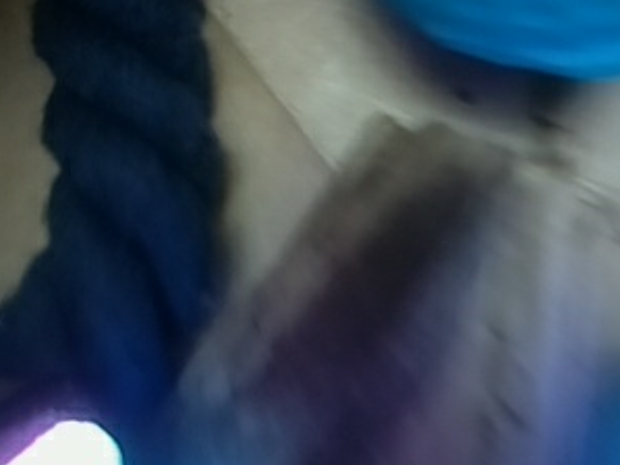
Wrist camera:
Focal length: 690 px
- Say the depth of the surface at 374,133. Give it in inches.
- 2.9 inches.
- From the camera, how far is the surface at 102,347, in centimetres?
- 6.9 centimetres.
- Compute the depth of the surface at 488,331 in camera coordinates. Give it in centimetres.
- 7.2 centimetres.
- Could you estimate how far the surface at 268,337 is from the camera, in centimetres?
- 7.3 centimetres.
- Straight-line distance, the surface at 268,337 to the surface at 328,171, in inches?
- 0.7 inches.
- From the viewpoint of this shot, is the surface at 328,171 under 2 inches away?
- No.
